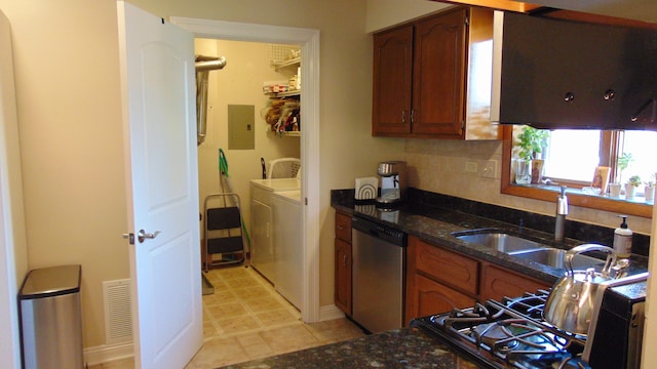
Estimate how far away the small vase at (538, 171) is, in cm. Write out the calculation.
Endpoints: (538, 158), (536, 183)
Actual size ≈ 14.6 cm
Apparent size = √((538 - 536)² + (183 - 158)²) = 25 px
Focal length ≈ 470 px
Depth = focal length · actual size / apparent size = 470 · 14.6 / 25 = 274.5 cm
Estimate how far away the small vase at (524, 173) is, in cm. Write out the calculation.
Endpoints: (523, 159), (522, 184)
Actual size ≈ 14.8 cm
Apparent size = √((523 - 522)² + (184 - 159)²) = 25 px
Depth = focal length · actual size / apparent size = 470 · 14.8 / 25 = 278.2 cm
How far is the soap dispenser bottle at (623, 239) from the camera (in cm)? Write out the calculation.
Endpoints: (624, 215), (621, 258)
Actual size ≈ 18.5 cm
Apparent size = √((624 - 621)² + (258 - 215)²) = 43 px
Depth = focal length · actual size / apparent size = 470 · 18.5 / 43 = 202.2 cm
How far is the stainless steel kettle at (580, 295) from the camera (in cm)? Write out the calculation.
Endpoints: (608, 246), (556, 328)
Actual size ≈ 22.8 cm
Apparent size = √((608 - 556)² + (328 - 246)²) = 97 px
Depth = focal length · actual size / apparent size = 470 · 22.8 / 97 = 110.5 cm
